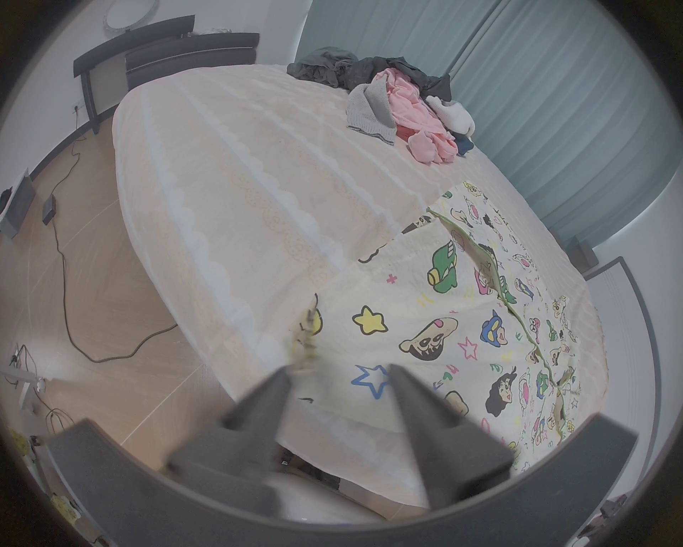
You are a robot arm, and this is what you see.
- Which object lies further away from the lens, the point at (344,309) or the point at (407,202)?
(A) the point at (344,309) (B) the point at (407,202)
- B
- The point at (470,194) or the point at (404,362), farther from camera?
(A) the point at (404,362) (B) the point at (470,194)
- B
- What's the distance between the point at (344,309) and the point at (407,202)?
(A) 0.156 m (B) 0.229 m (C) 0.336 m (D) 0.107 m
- A
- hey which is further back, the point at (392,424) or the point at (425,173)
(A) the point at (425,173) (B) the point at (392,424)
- A
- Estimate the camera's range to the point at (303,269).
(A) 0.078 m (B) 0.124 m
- B
